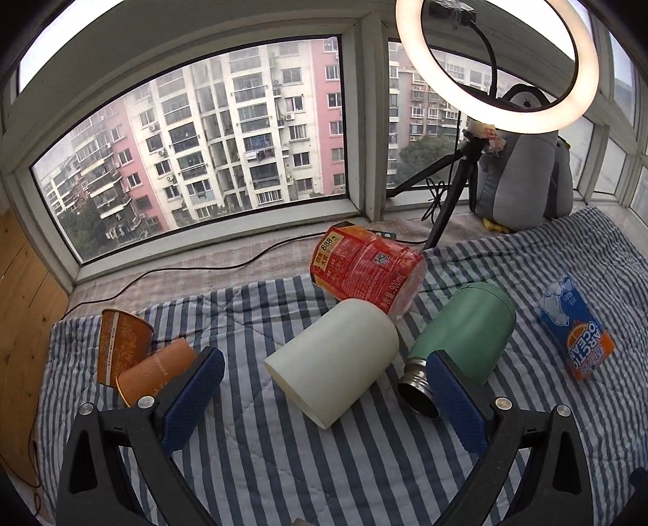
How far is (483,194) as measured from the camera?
0.382 metres

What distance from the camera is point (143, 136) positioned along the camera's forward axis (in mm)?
278

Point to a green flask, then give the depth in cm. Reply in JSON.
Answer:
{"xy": [462, 340], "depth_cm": 16.8}

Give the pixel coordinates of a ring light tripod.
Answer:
[458,190]

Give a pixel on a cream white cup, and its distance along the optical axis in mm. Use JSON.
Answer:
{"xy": [334, 360], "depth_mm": 167}

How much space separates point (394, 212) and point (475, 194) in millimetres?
159

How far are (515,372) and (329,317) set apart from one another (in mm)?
215

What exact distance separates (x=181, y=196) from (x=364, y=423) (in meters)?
0.445

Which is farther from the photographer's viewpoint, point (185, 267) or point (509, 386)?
point (185, 267)

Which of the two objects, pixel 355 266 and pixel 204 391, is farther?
pixel 355 266

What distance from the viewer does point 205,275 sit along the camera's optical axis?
35.5 centimetres

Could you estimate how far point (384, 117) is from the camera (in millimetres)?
313

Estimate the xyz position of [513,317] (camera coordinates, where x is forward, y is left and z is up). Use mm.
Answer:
(181, -174, -38)

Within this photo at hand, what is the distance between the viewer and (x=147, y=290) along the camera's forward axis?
0.345 metres

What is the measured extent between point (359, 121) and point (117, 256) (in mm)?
529

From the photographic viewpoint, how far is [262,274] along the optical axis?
1.151 feet

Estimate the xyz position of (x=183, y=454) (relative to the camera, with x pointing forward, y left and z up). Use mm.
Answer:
(166, 138, -173)

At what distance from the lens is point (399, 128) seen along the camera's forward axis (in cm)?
35.5

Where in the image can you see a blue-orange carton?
[575, 328]

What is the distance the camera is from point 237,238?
0.410 metres
